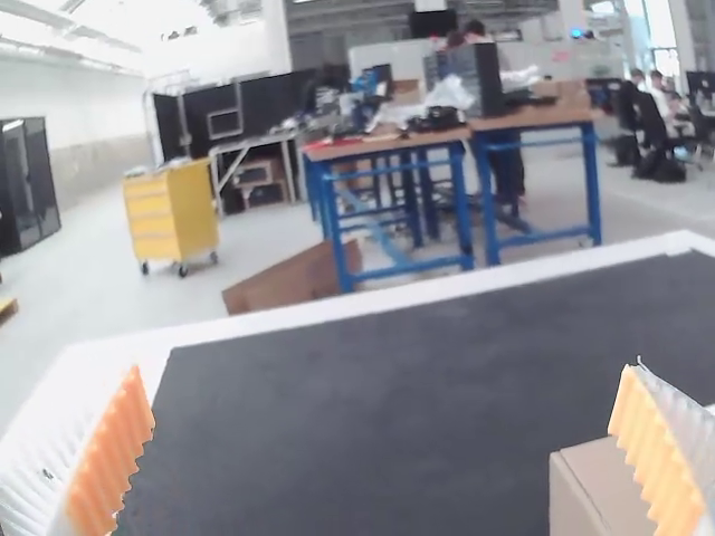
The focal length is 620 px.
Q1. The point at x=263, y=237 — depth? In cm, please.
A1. approximately 533.8 centimeters

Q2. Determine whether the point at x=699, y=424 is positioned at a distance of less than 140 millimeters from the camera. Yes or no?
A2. yes

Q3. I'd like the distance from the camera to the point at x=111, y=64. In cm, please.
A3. approximately 749.4 centimeters

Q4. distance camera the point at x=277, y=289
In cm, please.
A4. approximately 305.4 centimeters

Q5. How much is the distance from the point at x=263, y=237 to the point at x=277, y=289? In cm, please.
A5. approximately 238.3 centimeters

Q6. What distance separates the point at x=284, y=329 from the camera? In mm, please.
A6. approximately 986 millimeters

